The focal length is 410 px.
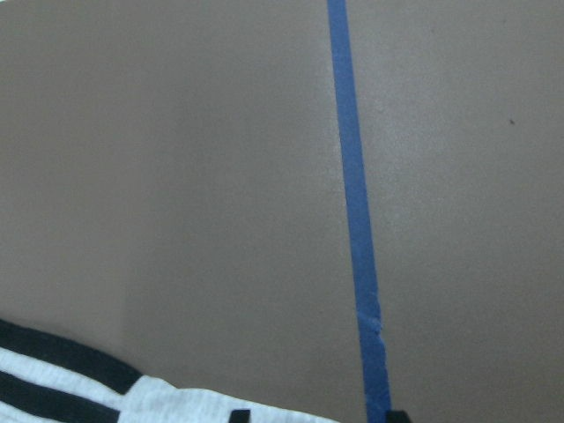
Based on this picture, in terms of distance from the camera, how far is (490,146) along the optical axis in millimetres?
192

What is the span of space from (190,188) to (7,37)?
0.581 ft

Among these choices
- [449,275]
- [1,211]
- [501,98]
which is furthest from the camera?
[1,211]

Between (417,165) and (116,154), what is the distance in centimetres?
15.7

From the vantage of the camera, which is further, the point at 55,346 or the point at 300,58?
the point at 300,58

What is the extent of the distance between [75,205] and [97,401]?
0.322 feet

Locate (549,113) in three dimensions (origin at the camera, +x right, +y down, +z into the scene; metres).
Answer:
(0.127, -0.046, 0.193)

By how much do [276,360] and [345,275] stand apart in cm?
4.7

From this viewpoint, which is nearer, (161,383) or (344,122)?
(161,383)

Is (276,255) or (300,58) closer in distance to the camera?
(276,255)

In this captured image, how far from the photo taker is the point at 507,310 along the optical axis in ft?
0.55

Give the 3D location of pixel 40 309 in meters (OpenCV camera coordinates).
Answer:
(-0.119, 0.049, 0.199)

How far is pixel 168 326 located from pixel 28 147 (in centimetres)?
13.7

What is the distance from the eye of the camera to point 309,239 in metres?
0.19

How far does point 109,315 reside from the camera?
0.19m

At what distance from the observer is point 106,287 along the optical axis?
19.8cm

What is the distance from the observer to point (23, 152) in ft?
0.76

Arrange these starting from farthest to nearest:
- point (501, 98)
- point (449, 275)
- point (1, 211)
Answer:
point (1, 211), point (501, 98), point (449, 275)

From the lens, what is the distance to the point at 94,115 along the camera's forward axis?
23.3 centimetres

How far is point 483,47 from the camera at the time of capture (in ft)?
0.69

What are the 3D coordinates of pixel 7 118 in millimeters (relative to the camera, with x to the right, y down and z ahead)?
(-165, -55, 242)

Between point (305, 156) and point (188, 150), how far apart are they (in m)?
0.06

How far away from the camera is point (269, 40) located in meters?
0.23
